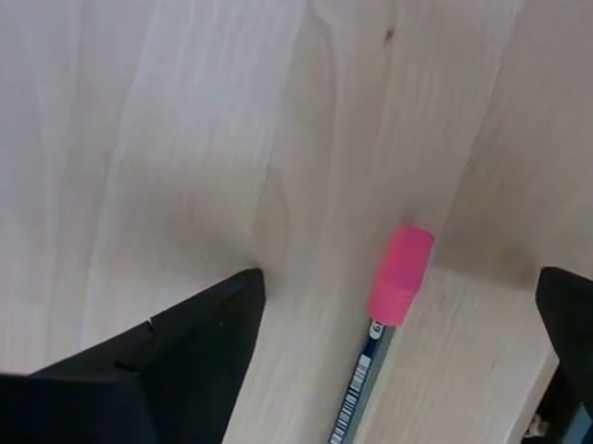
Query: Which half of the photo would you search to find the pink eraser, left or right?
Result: Right.
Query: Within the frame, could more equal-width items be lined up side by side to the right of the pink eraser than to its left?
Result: No.
